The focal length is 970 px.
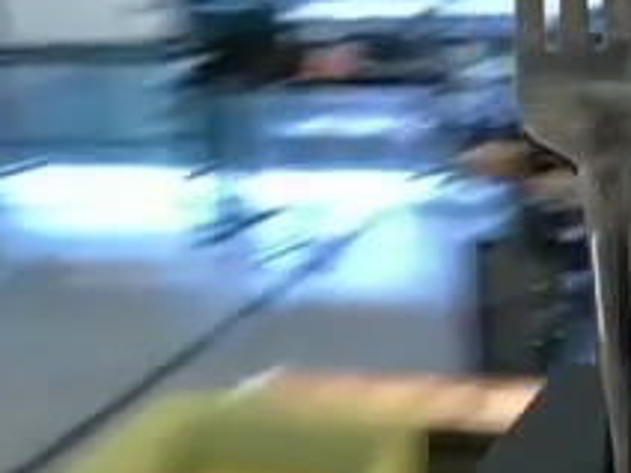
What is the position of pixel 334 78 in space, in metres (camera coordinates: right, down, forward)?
(0.106, -0.710, 4.445)

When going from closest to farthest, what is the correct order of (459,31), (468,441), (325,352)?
1. (468,441)
2. (325,352)
3. (459,31)

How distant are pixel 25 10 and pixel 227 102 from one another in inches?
42.35

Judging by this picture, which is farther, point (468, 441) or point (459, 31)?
point (459, 31)

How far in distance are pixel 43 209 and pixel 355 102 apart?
164.4cm

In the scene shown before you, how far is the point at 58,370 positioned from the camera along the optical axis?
3.306 metres

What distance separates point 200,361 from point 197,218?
5.244ft

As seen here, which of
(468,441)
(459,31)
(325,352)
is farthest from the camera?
(459,31)

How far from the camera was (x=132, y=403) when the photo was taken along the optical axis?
117.82 inches

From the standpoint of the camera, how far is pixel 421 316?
344.1 centimetres

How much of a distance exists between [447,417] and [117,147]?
429.8 centimetres

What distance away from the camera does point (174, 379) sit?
3126 mm

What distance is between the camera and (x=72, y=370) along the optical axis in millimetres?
3291

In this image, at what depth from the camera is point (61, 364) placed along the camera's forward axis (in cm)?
336.2

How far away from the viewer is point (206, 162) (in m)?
4.726

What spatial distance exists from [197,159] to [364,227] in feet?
2.763

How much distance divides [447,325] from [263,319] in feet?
2.247

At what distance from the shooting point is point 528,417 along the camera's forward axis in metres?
0.089

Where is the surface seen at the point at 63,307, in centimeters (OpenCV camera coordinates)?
(-90.9, 27.1, 391.7)

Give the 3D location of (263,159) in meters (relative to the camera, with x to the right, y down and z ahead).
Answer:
(-0.214, -0.356, 4.631)

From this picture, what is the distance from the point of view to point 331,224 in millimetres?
4565
